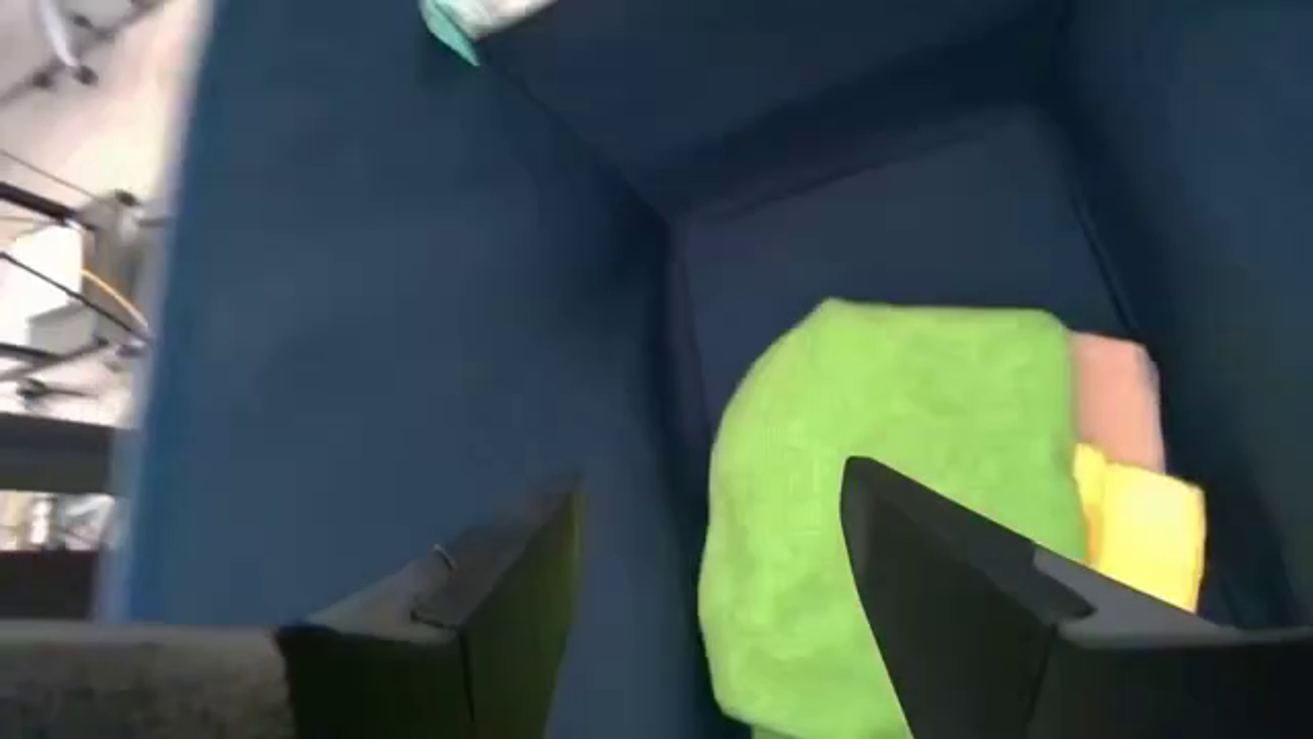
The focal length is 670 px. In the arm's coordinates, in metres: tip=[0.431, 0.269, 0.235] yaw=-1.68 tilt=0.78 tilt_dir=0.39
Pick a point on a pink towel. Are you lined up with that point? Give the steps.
Pink towel: at (1119, 384)
Where the gripper would land, going straight down: (899, 556)
Gap right in the image: about 0.095 m
Gap up in the image: about 0.062 m
Image right, in the arm's axes = (cos(yaw), sin(yaw)) = (cos(-1.68), sin(-1.68)) = (-0.109, -0.994)
Image up, in the arm's axes = (-sin(yaw), cos(yaw)) = (0.994, -0.109)
Move = gap right * image right + gap up * image up = 0.095 * (-0.109, -0.994) + 0.062 * (0.994, -0.109) = (0.051, -0.101) m
Target = tip + move = (0.431, 0.269) + (0.051, -0.101) = (0.482, 0.168) m
Distance to move = sqrt(0.051^2 + (-0.101)^2) = 0.113 m
Lined up (within 0.02 m)? 0.113 >= 0.02, so no
